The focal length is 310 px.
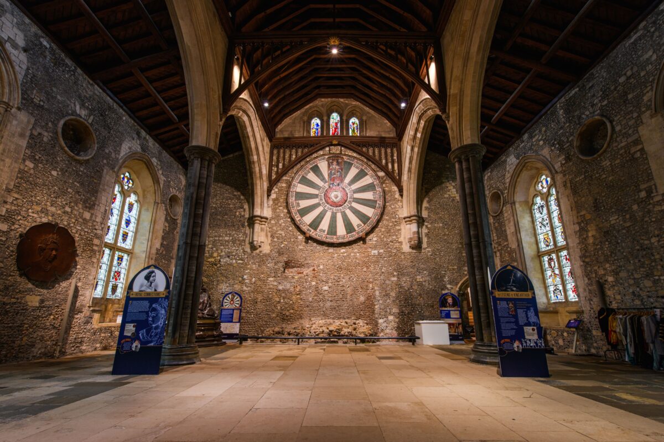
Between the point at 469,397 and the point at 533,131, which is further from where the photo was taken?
the point at 533,131

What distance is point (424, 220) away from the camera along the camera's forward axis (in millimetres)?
10477

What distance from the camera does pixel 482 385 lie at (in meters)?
3.35

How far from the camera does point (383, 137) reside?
11.2m

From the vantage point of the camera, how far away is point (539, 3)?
5.41 m

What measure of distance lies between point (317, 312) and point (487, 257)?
228 inches

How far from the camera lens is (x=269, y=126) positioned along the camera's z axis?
1062cm

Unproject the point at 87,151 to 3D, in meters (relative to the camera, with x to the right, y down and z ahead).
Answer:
(-5.22, -1.48, 6.59)

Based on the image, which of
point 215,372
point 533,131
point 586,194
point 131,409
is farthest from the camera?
point 533,131

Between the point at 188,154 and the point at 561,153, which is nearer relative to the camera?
the point at 188,154

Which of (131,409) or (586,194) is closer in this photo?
(131,409)

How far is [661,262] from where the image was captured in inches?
194

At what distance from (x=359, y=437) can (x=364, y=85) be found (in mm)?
11008

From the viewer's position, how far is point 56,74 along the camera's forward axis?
228 inches

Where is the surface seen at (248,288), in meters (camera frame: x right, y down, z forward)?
(-2.65, 2.14, 9.83)

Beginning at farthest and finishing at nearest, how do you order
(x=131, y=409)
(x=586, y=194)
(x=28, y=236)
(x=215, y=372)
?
(x=586, y=194), (x=28, y=236), (x=215, y=372), (x=131, y=409)

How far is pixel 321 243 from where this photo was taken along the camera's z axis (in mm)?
10281

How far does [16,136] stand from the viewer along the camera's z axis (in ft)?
16.6

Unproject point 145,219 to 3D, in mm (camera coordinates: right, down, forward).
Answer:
(-5223, -39, 8672)

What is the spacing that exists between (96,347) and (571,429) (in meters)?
8.33

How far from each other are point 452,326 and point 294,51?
8685 mm

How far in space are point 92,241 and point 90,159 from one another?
1766mm

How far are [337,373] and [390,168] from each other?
8.23 metres
